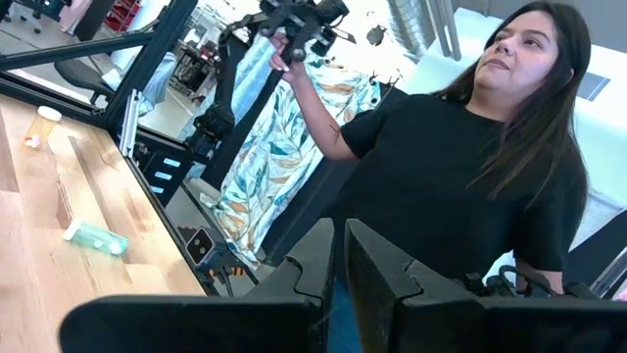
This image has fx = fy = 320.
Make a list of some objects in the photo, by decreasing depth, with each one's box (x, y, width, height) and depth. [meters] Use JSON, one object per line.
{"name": "silver duct pipe", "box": [387, 0, 49, 63], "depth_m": 2.938}
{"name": "leaf print curtain", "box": [213, 52, 168, 216], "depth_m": 2.747}
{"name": "black office chair", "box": [54, 59, 62, 45], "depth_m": 1.810}

